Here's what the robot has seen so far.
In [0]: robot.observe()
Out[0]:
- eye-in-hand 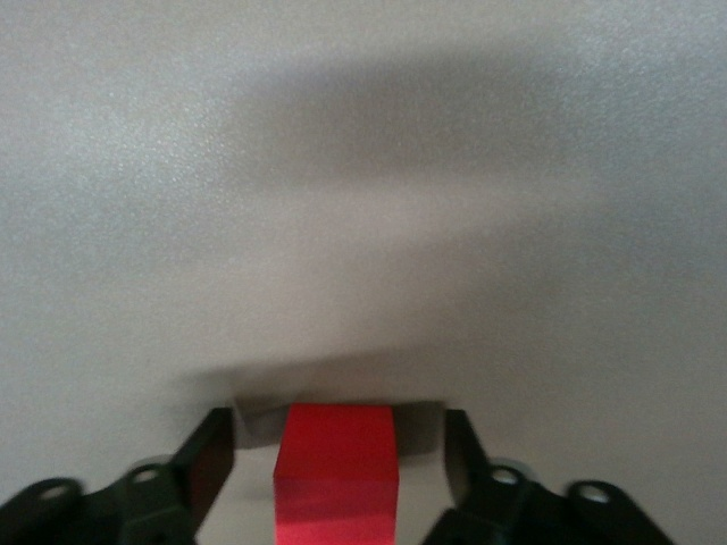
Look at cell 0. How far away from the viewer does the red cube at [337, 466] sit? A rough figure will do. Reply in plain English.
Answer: I'd estimate 5 inches.
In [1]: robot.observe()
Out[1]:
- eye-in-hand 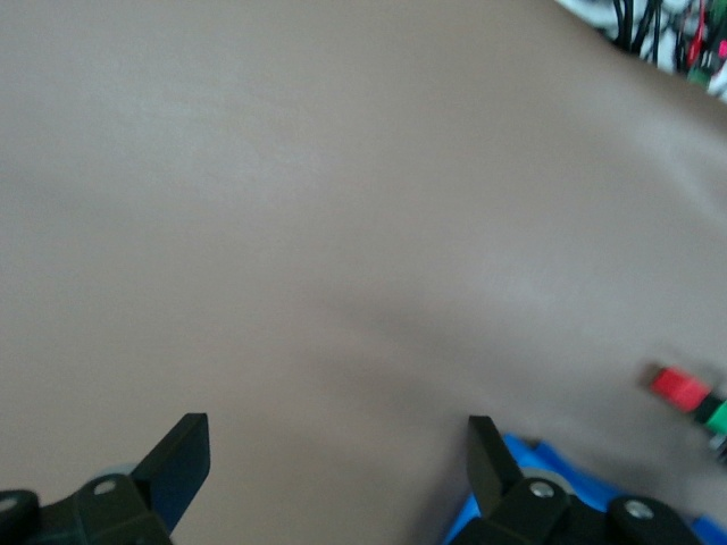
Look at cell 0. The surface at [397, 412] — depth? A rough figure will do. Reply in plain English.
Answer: Estimated at 6 inches.
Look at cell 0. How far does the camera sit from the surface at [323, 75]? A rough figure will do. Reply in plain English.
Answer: 5 inches.
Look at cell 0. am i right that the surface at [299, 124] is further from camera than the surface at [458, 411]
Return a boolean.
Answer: false
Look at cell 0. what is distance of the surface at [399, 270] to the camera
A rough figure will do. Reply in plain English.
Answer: Looks like 5 inches.
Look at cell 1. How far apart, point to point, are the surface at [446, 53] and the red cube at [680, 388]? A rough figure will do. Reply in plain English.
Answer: They're about 20 inches apart.
